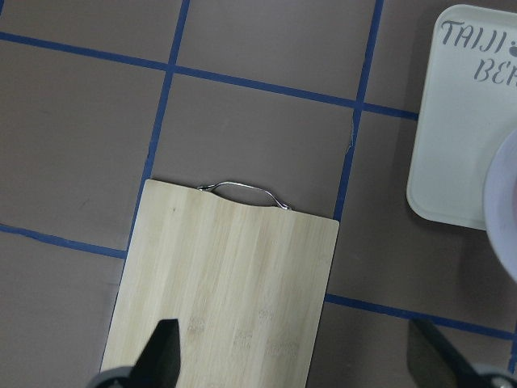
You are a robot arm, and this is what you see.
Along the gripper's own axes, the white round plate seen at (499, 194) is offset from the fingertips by 24.2 cm to the right, 3.1 cm up and 24.8 cm forward.
